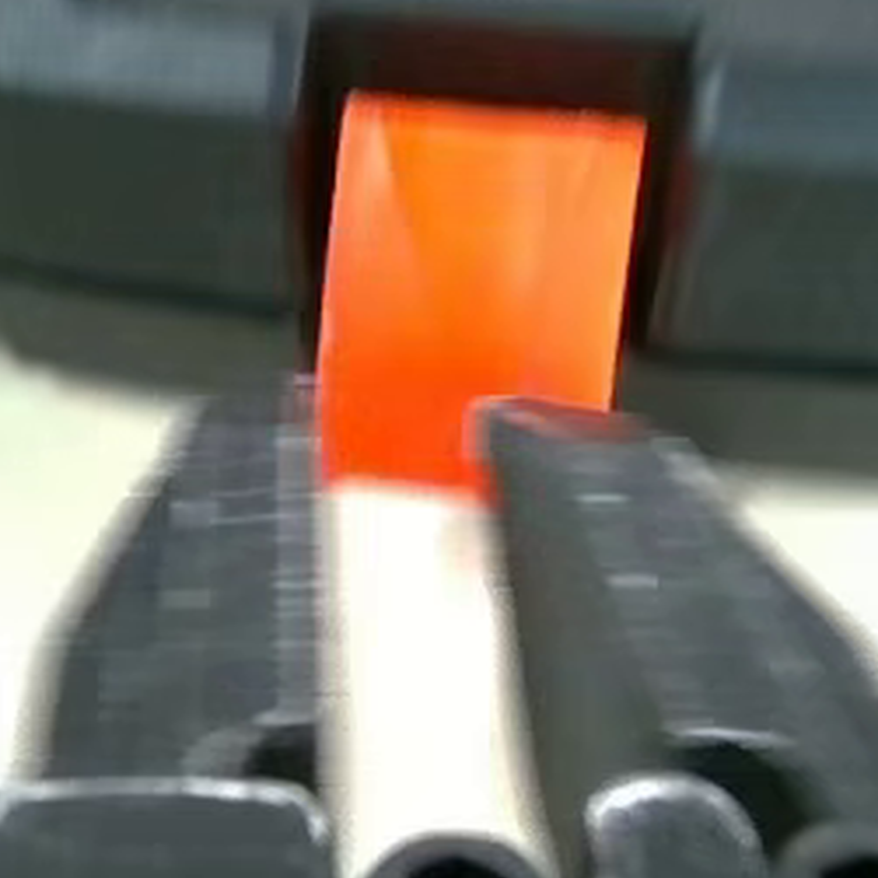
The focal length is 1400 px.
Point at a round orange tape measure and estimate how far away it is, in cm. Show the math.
Location: (480, 218)
Opposite edges: (327, 285), (620, 310)
Size in the image = sqrt((620 - 327)^2 + (310 - 285)^2) = 294 px
Physical size: about 2.8 cm
Depth = focal length * physical size / size in the image = 1400 * 2.8 / 294 = 13.3 cm
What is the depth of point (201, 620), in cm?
7.3
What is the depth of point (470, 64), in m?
0.132
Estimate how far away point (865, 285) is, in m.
0.131
